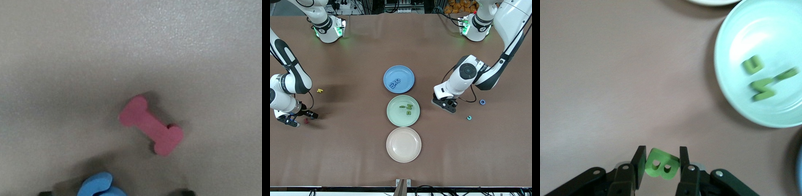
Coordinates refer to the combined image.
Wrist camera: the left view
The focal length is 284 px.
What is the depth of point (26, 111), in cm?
14.7
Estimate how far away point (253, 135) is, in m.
0.147
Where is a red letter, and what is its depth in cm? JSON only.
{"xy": [150, 125], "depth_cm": 14.0}
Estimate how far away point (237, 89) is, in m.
0.144
